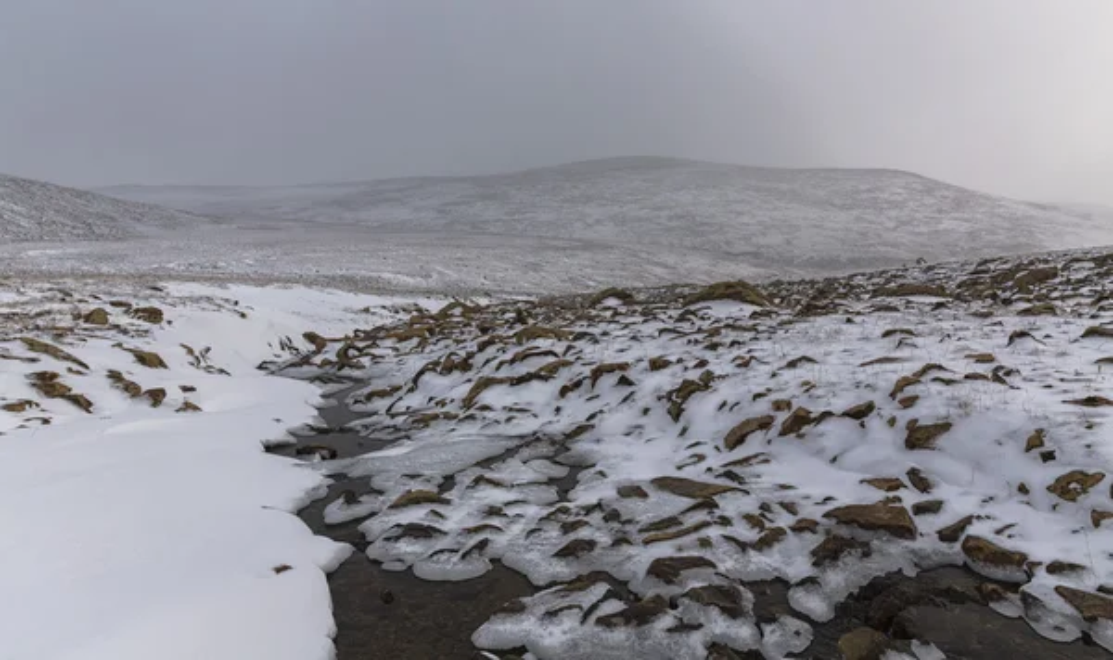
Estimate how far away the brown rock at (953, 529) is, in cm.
595.7
